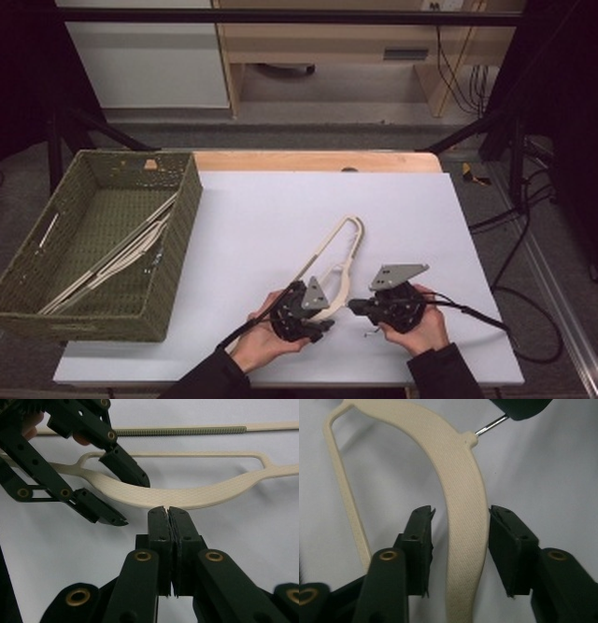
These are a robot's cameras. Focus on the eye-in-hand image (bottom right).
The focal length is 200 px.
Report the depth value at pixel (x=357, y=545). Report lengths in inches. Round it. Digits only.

5

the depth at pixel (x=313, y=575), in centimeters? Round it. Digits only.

11

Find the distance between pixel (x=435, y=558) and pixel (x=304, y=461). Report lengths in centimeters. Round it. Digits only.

12

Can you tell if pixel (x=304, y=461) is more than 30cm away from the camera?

Nope

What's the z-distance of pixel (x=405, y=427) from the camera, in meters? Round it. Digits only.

0.10

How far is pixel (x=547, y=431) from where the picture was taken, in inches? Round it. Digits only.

6

